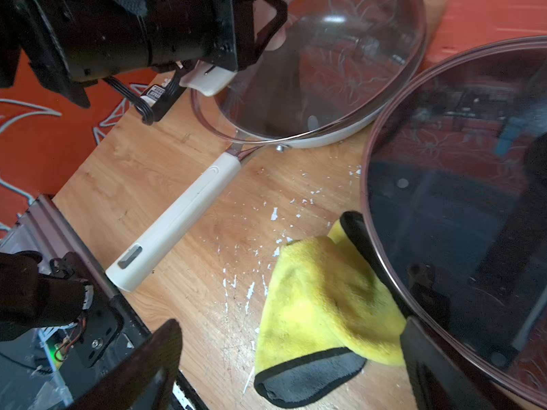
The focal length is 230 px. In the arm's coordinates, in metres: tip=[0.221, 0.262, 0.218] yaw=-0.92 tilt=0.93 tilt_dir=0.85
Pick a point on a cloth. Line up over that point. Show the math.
Cloth: pixel (321, 294)
Where the gripper would land: (330, 323)
Offset right in the image ≈ -0.006 m
Offset up in the image ≈ 0.021 m
Image right, in the arm's axes = (cos(yaw), sin(yaw)) = (cos(-0.92), sin(-0.92)) = (0.606, -0.796)
Image up, in the arm's axes = (-sin(yaw), cos(yaw)) = (0.796, 0.606)
Move = offset right × image right + offset up × image up = -0.006 × (0.606, -0.796) + 0.021 × (0.796, 0.606) = (0.013, 0.018) m
Target = tip + move = (0.221, 0.262) + (0.013, 0.018) = (0.234, 0.280) m
Length of the move = √(0.013² + 0.018²) = 0.022 m
Lined up before the move (within 0.02 m)? 0.022 ≥ 0.02, so no
